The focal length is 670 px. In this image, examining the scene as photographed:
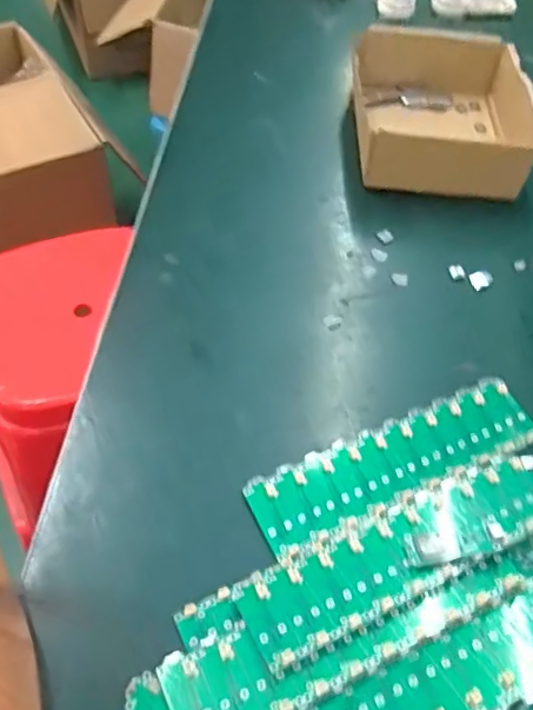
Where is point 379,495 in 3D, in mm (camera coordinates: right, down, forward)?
(66, 82, 384)

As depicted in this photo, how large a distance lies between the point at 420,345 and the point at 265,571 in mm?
194

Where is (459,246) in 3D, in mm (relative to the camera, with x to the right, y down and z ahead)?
(151, -84, 518)

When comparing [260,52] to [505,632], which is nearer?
[505,632]

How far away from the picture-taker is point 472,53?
61.7cm

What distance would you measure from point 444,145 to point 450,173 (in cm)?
2.4

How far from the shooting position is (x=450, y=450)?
1.327 feet

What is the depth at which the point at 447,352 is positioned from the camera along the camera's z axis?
451mm

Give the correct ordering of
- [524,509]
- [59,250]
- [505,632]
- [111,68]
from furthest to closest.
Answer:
1. [111,68]
2. [59,250]
3. [524,509]
4. [505,632]

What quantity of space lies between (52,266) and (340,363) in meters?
0.57

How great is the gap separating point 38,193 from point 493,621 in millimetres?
967

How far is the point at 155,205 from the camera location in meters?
0.54

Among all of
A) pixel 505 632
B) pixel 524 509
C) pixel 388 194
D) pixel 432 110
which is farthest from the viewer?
pixel 432 110

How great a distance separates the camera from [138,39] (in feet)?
6.28

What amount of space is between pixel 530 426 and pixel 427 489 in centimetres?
8.4

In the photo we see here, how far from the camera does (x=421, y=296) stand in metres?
0.49

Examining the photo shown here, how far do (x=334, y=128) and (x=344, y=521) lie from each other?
0.39 metres

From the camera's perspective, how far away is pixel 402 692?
0.30 m

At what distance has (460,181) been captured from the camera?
1.772ft

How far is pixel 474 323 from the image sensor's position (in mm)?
470

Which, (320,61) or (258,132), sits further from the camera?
(320,61)

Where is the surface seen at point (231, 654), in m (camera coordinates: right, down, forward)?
(-0.017, 0.147, 0.323)

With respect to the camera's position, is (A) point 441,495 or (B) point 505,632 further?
(A) point 441,495
